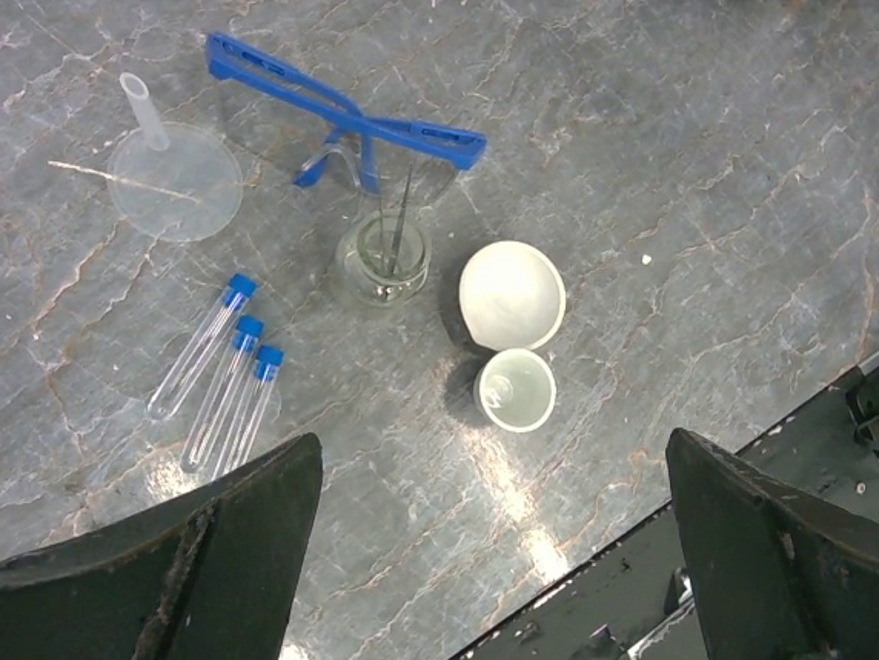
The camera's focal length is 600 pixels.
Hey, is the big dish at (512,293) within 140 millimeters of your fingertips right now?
No
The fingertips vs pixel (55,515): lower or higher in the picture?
Higher
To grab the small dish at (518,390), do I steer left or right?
right
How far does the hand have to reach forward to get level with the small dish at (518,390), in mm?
130
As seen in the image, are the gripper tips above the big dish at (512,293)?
No
